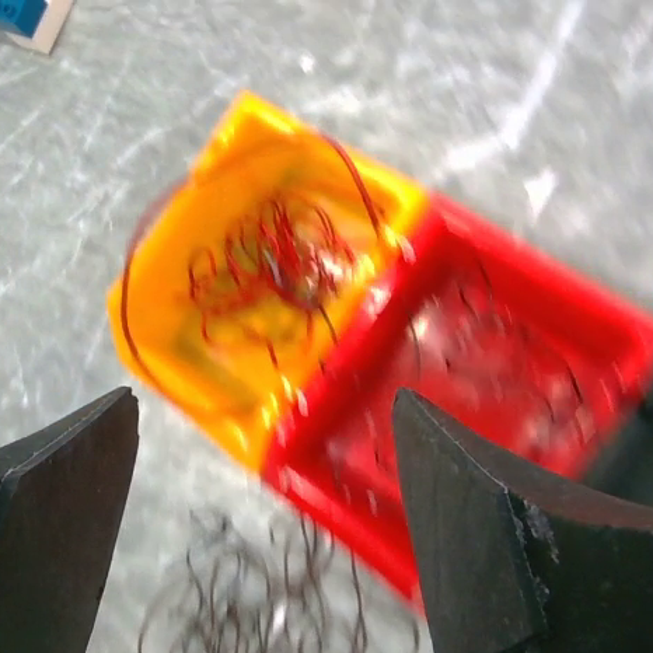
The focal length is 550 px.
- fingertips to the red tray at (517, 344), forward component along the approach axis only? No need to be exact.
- approx. 116 mm
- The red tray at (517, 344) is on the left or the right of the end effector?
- right
